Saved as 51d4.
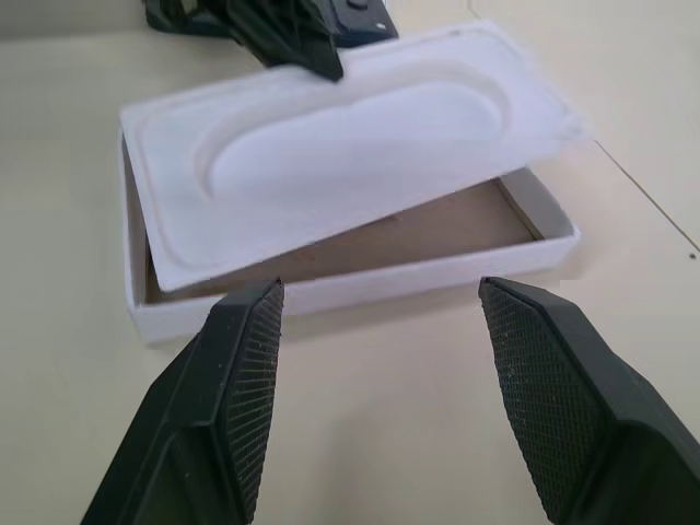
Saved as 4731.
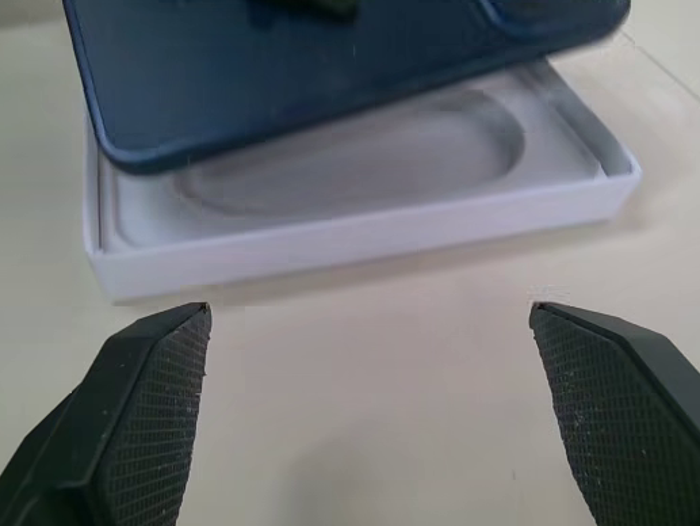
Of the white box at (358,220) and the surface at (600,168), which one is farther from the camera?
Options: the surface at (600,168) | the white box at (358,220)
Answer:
the surface at (600,168)
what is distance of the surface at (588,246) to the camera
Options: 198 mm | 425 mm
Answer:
198 mm
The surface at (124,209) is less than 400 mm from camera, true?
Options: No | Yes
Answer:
Yes
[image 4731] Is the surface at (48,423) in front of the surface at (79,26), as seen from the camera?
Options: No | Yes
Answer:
Yes
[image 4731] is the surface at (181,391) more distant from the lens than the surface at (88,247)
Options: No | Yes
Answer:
No
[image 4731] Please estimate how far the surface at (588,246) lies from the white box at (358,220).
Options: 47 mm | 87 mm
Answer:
87 mm
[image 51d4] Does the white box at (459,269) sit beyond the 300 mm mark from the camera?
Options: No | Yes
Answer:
No
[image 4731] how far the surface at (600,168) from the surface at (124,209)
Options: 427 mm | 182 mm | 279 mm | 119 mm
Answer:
182 mm
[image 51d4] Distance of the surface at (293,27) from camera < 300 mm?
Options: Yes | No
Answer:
Yes
